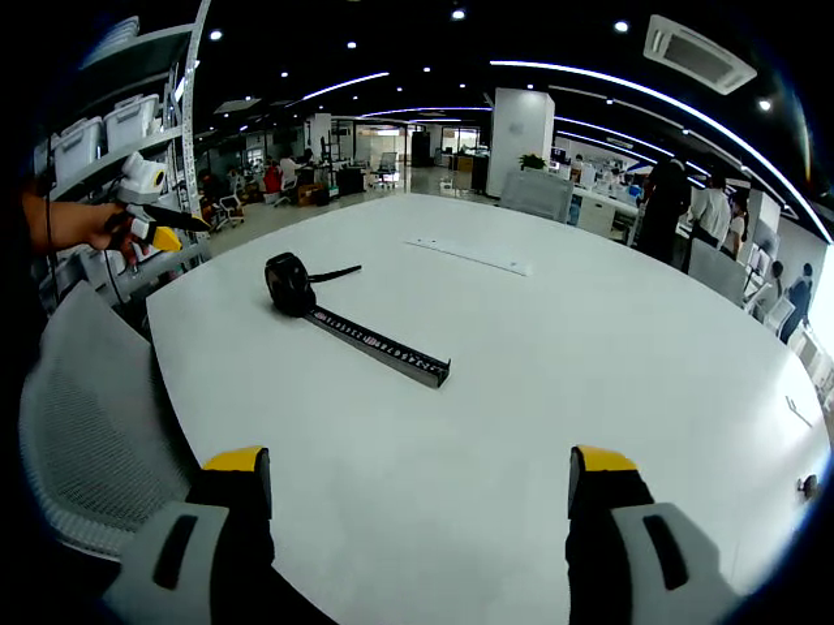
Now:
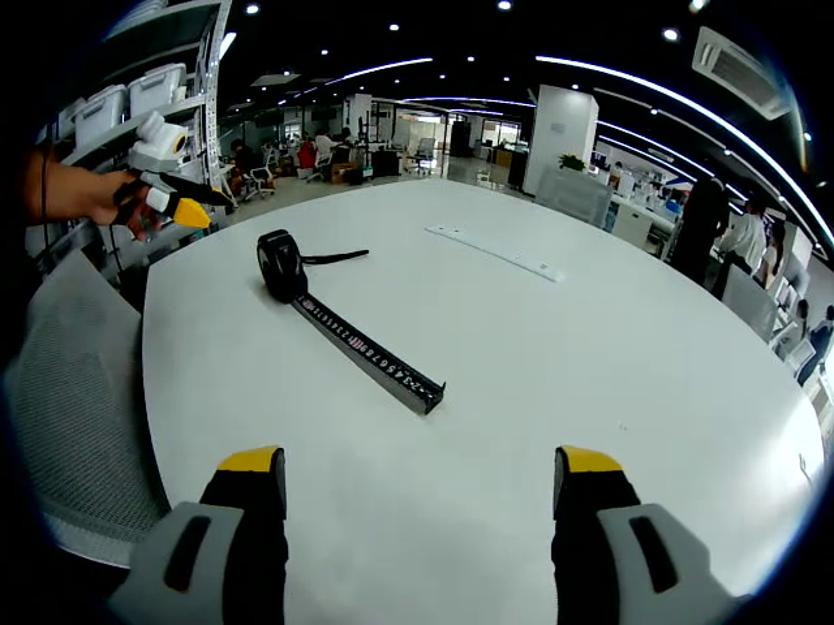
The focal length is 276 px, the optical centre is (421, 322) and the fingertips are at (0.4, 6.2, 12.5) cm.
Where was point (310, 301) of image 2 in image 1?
[321, 312]
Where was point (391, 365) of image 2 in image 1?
[404, 354]
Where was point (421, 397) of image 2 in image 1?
[433, 373]
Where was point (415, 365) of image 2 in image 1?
[421, 351]
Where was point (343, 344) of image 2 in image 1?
[359, 343]
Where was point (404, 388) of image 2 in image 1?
[418, 369]
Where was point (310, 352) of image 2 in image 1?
[328, 356]
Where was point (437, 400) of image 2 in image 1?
[445, 374]
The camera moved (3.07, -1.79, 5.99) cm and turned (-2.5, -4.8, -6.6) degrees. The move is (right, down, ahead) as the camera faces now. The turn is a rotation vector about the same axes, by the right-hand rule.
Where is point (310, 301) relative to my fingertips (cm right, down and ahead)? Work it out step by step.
Match in image 1: (321, 312)
Lens distortion: small
Without the rotation = (321, 312) rotated by (2.5, 4.8, 6.6) degrees = (349, 290)
Parallax in x = 349 - 310 = 39 px
Pixels from centre = 349 - 421 = -72 px
Depth = (focal length * move right - pixels from centre * move ahead) / parallax = (276 * 3.07 - (-72) * 5.99) / 39 = (847.32 - (-431.28)) / 39 = 1278.6 / 39 = 32.8 cm
Right of the camera ~ -13.9 cm
Down from the camera ~ -2.6 cm
Offset = (right, down, depth) - fingertips = (-13.9, -2.6, 32.8) - (0.4, 6.2, 12.5) = (-14.3, -8.8, 20.3) cm
Between the fingers? no
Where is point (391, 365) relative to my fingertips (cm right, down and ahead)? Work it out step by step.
Match in image 1: (404, 354)
Lens distortion: small
Without the rotation = (404, 354) rotated by (2.5, 4.8, 6.6) degrees = (424, 341)
Parallax in x = 424 - 391 = 33 px
Pixels from centre = 424 - 421 = 3 px
Depth = (focal length * move right - pixels from centre * move ahead) / parallax = (276 * 3.07 - 3 * 5.99) / 33 = (847.32 - 17.97) / 33 = 829.35 / 33 = 25.1 cm
Right of the camera = (x - centre x) * depth / focal length = (391 - 421) * 25.1 / 276 = -2.7 cm
Down from the camera = (y - centre y) * depth / focal length = (365 - 322) * 25.1 / 276 = 3.9 cm
Offset = (right, down, depth) - fingertips = (-2.7, 3.9, 25.1) - (0.4, 6.2, 12.5) = (-3.1, -2.3, 12.6) cm
Between the fingers? no
